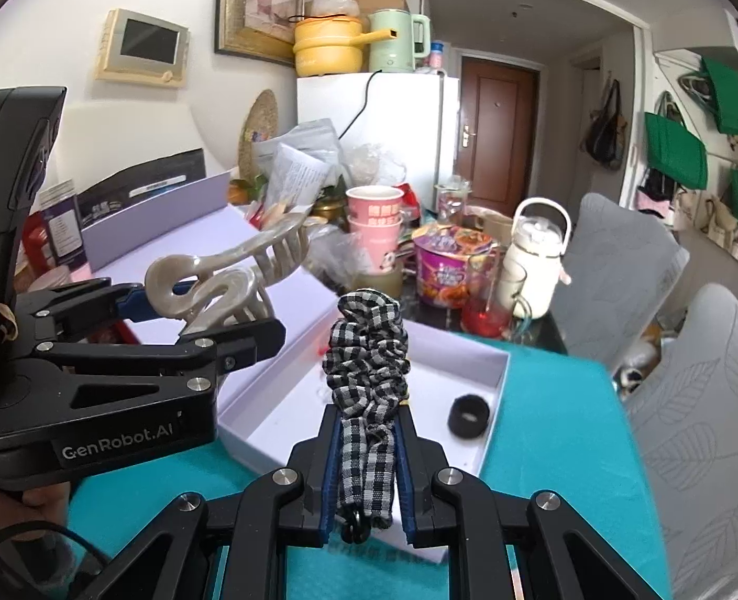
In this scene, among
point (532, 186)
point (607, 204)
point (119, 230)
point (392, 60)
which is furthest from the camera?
point (532, 186)

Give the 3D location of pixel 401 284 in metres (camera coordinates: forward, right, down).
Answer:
(0.563, 0.058, -0.027)

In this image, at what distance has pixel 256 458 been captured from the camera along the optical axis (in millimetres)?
242

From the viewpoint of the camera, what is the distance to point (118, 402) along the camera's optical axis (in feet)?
0.197

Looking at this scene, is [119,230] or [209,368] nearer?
[209,368]

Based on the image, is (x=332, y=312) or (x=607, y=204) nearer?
(x=332, y=312)

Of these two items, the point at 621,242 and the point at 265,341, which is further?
the point at 621,242

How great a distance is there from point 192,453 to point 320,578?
18.5 cm

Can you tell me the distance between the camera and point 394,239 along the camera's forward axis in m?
0.505

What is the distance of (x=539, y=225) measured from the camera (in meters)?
0.450

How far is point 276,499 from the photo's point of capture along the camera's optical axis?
64 mm

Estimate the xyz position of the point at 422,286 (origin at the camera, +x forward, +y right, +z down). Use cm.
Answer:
(53.4, 8.9, -2.2)

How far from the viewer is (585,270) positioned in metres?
0.703

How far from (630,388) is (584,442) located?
1.451 metres

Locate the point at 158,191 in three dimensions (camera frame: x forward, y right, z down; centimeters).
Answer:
(36.4, -29.2, -15.9)

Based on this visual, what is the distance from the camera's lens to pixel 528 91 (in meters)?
2.828

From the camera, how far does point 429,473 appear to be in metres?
0.077

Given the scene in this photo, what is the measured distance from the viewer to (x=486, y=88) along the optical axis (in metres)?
2.956

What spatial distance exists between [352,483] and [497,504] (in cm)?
4.5

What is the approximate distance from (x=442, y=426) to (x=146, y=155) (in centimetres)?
66.8

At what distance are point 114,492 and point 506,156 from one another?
4.094m

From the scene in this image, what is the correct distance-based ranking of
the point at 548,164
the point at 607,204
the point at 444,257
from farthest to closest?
1. the point at 548,164
2. the point at 607,204
3. the point at 444,257

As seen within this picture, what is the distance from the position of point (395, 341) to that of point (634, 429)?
19.43 inches
